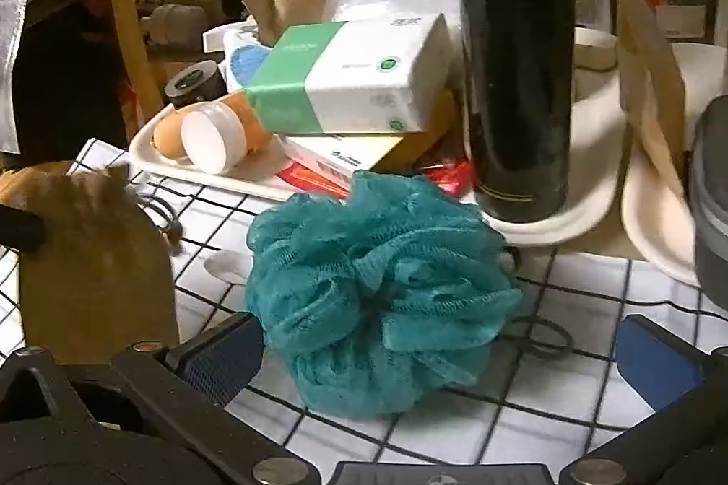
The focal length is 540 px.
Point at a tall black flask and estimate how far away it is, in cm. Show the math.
Position in the image: (514, 11)
Opposite edges: (463, 20), (574, 20)
Apparent span = 574 - 463 = 111 px
Physical span ≈ 5.9 cm
Distance from the camera = focal length * physical span / apparent span = 540 * 5.9 / 111 = 28.7 cm
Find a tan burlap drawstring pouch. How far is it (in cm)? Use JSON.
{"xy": [88, 264], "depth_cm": 22.2}
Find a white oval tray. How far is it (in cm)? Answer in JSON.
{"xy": [565, 221], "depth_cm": 32.9}
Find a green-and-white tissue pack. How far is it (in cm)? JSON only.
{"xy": [348, 76], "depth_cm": 34.3}
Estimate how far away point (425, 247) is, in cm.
20.3
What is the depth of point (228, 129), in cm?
38.1
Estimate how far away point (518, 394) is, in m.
0.253
